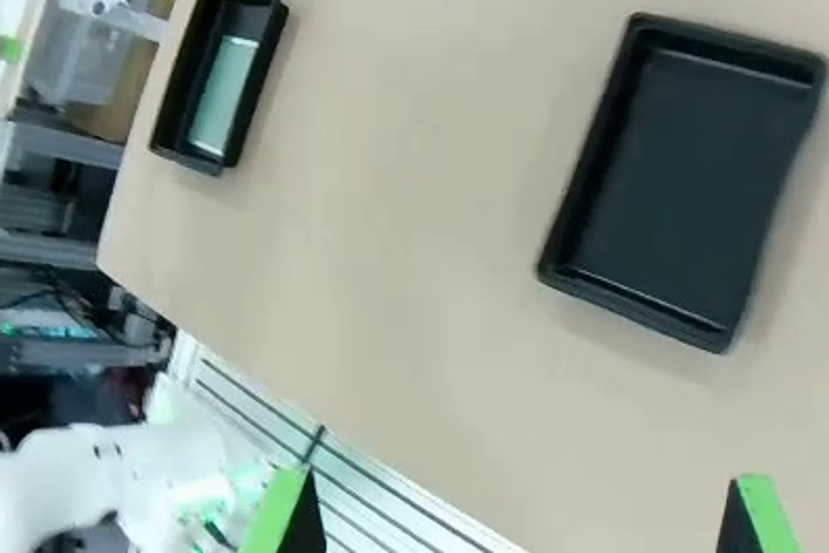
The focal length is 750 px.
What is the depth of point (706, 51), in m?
0.461
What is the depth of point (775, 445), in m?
0.433
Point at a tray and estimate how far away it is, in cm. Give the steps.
Pixel: (708, 109)
Edges: (587, 140), (774, 207)
Size in the image = √((774 - 587)² + (207 - 140)²) = 199 px
True size ≈ 12.7 cm
Depth = focal length · true size / size in the image = 750 · 12.7 / 199 = 47.9 cm
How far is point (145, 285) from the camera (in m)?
0.758
